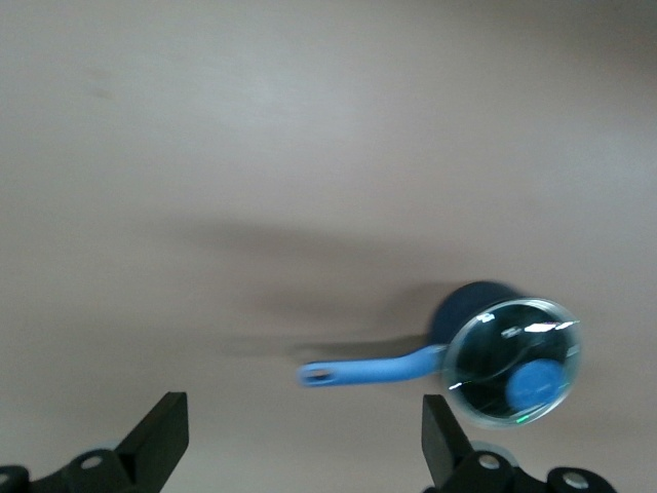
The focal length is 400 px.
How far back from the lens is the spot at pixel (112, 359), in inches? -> about 19.9 in
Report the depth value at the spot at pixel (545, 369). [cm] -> about 44.4 cm
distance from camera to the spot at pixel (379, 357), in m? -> about 0.548 m
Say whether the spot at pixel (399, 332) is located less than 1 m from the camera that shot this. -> yes
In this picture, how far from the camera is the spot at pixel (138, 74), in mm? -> about 432 mm
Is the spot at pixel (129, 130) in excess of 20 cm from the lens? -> yes
